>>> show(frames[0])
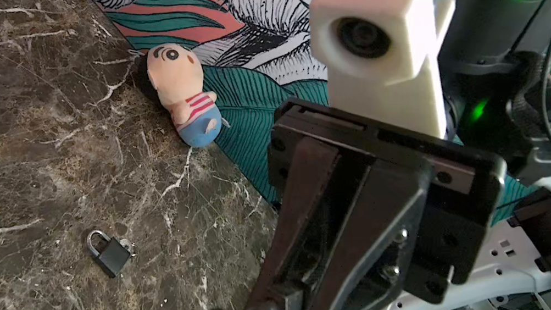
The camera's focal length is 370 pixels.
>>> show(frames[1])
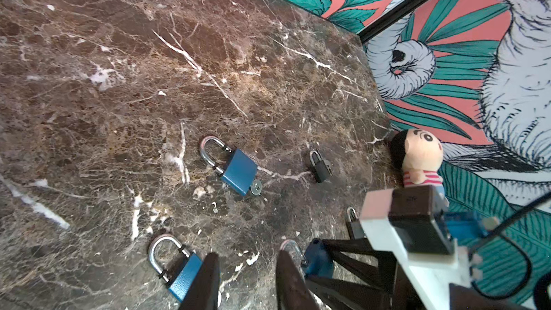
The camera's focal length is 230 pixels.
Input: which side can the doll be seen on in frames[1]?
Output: right
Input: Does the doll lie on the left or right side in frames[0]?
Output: left
